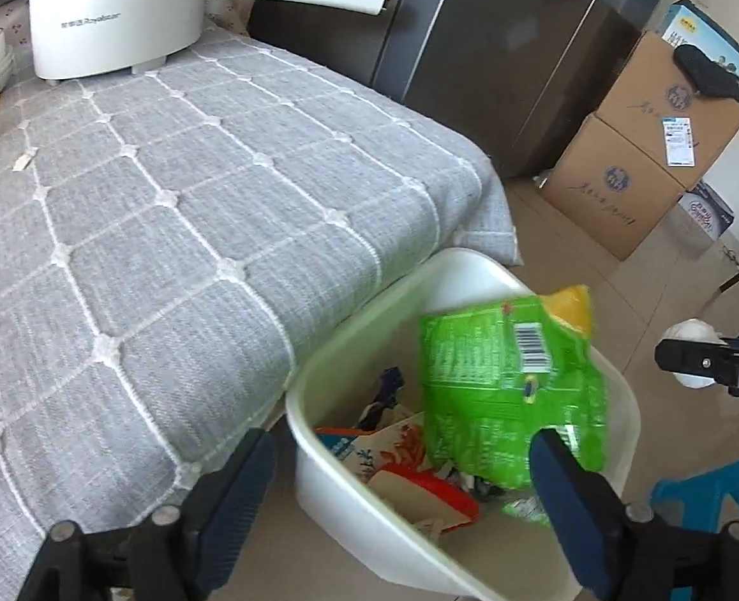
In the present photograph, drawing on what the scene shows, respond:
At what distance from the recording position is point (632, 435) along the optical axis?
0.790ft

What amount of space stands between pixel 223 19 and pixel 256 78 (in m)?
0.34

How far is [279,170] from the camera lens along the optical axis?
23.8cm

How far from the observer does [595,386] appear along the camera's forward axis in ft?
0.66

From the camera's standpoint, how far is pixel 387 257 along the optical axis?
0.22 meters

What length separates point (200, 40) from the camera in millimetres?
382

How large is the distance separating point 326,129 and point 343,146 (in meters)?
0.03

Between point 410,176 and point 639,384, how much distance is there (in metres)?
0.71

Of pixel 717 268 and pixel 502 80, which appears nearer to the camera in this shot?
pixel 502 80

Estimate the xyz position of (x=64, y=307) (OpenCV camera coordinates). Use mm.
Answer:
(-144, -1, 144)

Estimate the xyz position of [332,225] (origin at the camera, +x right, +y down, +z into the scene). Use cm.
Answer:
(-2.1, -4.2, 21.5)

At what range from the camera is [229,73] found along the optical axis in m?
0.33

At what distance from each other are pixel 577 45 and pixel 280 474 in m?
0.94

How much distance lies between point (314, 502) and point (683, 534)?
318 mm

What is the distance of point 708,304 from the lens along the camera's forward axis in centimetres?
103.0

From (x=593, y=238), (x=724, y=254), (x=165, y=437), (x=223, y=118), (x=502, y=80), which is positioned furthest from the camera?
(x=724, y=254)

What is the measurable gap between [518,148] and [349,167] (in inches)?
28.79

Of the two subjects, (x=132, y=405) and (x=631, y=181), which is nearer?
(x=132, y=405)

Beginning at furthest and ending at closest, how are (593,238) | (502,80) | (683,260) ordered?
(683,260), (593,238), (502,80)

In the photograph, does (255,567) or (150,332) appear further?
(255,567)

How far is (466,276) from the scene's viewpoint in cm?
32.2

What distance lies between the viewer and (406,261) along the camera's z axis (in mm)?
242

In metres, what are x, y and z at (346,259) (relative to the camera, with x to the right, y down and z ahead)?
(-0.012, -0.021, 0.203)
